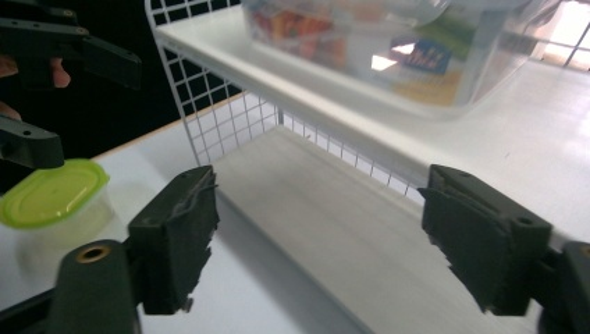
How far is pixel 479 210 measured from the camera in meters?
0.075

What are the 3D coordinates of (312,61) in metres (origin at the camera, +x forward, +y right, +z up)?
(0.205, 0.012, 0.071)

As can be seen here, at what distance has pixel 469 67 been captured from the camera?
5.46 inches

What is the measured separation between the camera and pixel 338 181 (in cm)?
38.9

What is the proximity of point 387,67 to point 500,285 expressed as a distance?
0.125m

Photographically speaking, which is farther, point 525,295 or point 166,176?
point 166,176

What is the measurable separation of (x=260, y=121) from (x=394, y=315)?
351 millimetres

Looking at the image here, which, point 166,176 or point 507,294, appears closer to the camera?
point 507,294

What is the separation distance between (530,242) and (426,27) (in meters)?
0.111

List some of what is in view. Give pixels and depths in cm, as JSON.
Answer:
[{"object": "green lid", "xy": [52, 194], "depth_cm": 33.5}, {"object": "container", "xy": [390, 48], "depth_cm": 15.8}]

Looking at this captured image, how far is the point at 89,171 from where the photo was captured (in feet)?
1.186

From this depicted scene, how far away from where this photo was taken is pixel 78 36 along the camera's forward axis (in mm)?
211

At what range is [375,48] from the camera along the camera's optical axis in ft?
0.539

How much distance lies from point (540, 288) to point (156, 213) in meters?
0.089

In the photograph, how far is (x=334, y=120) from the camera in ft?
0.546

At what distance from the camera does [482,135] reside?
151 millimetres

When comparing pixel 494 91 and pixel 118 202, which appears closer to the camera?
pixel 494 91

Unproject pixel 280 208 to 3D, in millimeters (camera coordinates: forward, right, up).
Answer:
(361, -17, -49)
